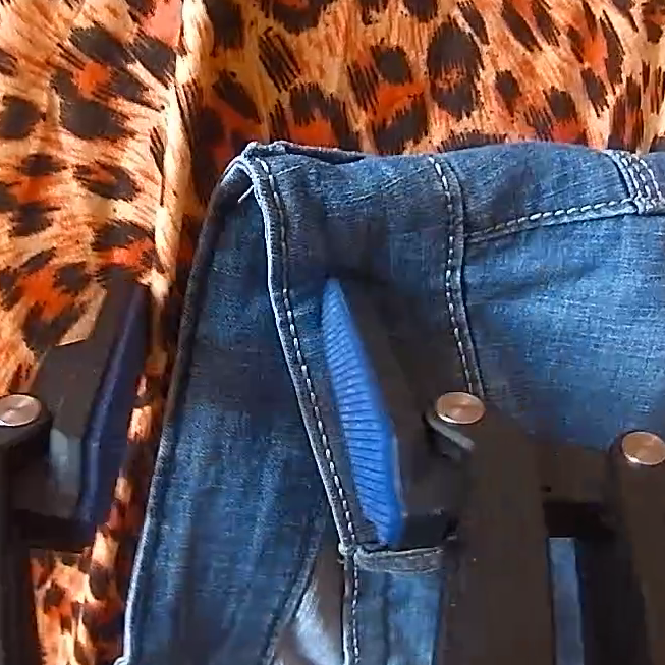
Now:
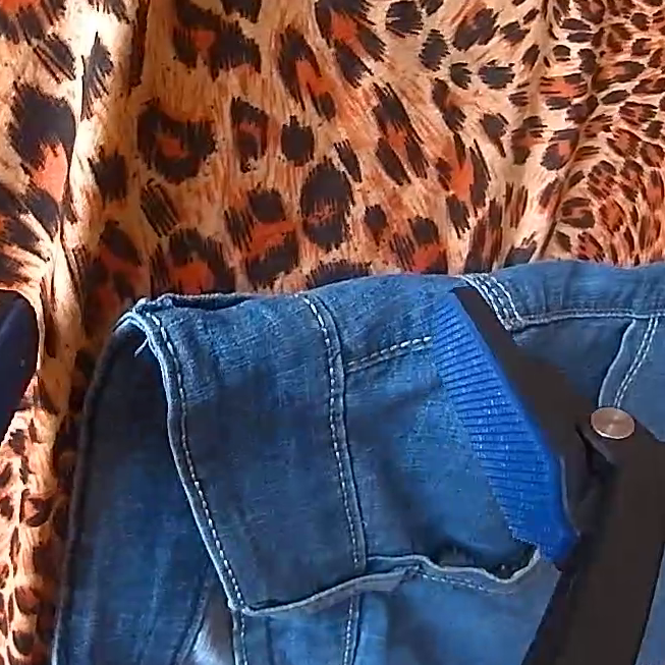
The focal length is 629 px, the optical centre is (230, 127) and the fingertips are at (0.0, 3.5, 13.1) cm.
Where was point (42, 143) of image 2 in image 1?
out of view
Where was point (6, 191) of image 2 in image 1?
[113, 41]
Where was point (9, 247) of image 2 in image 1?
[115, 100]
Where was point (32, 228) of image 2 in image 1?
[140, 78]
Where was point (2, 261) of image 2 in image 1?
[107, 115]
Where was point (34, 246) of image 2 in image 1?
[142, 97]
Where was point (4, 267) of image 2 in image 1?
[109, 121]
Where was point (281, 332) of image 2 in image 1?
[401, 192]
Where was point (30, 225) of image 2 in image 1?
[138, 75]
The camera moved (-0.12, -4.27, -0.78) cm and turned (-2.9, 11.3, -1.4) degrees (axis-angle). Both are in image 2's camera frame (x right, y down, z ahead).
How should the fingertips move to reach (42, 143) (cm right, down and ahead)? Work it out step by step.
In image 1: out of view, so can't triangulate
Depth: about 14.0 cm
Right of the camera = (x - centre x) * depth / focal length = (42 - 230) * 14.0 / 629 = -4.2 cm
Down from the camera = (y - centre y) * depth / focal length = (143 - 127) * 14.0 / 629 = 0.4 cm
Offset = (right, down, depth) - fingertips = (-4.2, 0.4, 14.0) - (0.0, 3.5, 13.1) = (-4.2, -3.1, 0.9) cm
If I closed now, would that point be between the fingertips? no
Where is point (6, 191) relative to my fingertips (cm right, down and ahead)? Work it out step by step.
In image 1: (113, 41)
Lens distortion: small
Without the rotation = (113, 41) rotated by (2.9, -11.3, 1.4) degrees = (-21, -3)
Parallax in y = -3 - 191 = -194 px
Pixels from centre = -3 - 127 = -130 px
Depth = (focal length * move down - pixels from centre * move ahead) / parallax = (629 * (-4.27) - (-130) * (-0.78)) / (-194) = (-2685.83 - 101.4) / (-194) = -2787.23 / (-194) = 14.4 cm
Right of the camera: about -5.4 cm
Down from the camera: about 1.6 cm
Offset = (right, down, depth) - fingertips = (-5.4, 1.6, 14.4) - (0.0, 3.5, 13.1) = (-5.4, -1.9, 1.3) cm
If I closed now, would that point be between the fingertips? no
